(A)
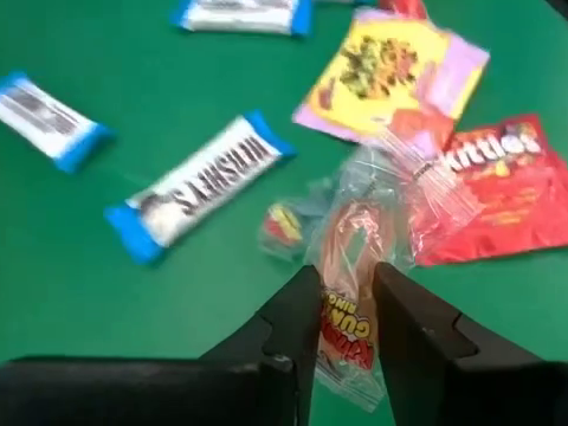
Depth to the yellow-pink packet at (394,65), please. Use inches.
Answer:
7.7
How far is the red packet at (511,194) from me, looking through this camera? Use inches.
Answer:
6.5
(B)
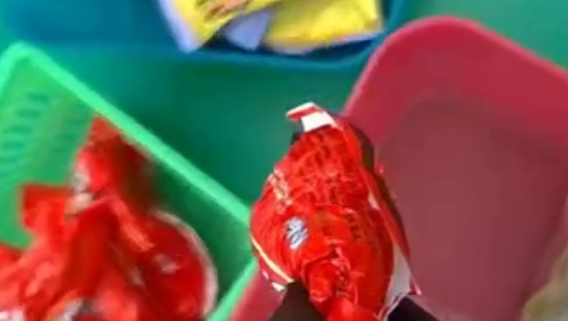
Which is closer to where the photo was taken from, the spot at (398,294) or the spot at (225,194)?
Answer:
spot at (398,294)
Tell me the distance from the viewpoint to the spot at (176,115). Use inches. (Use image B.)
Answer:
9.4
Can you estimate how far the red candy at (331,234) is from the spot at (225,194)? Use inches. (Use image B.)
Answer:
3.3
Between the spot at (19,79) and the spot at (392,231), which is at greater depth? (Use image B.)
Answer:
spot at (19,79)
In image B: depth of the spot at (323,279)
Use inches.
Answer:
3.5
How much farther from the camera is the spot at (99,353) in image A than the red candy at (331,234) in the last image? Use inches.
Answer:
2.8
